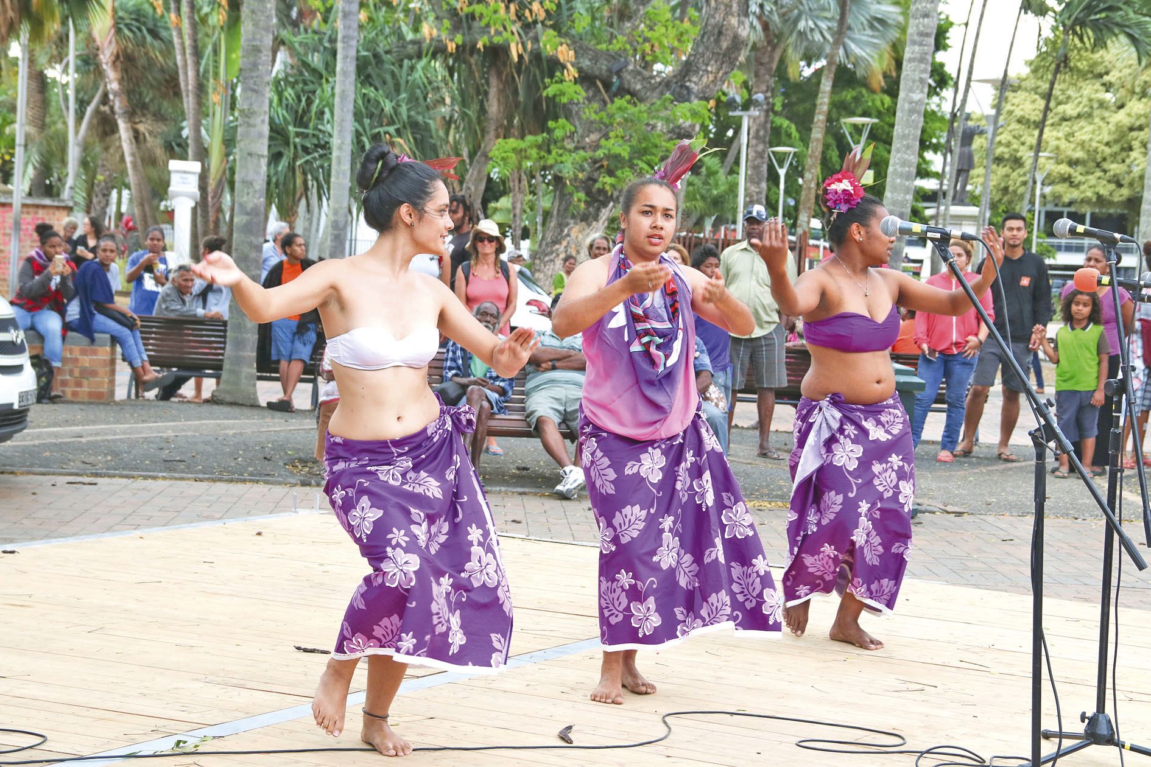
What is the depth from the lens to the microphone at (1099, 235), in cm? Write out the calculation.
Opposite edges: (1053, 230), (1136, 241)
Real size parallel to the image plane ≈ 25.5 cm
Apparent size = √((1136 − 1053)² + (241 − 230)²) = 84 px
Focal length ≈ 1270 px
Distance from the camera = focal length × real size ÷ apparent size = 1270 × 25.5 ÷ 84 = 385.5 cm
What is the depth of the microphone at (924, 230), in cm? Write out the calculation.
Opposite edges: (880, 223), (979, 239)
Real size parallel to the image plane ≈ 29.1 cm
Apparent size = √((979 − 880)² + (239 − 223)²) = 100 px
Distance from the camera = focal length × real size ÷ apparent size = 1270 × 29.1 ÷ 100 = 369.6 cm
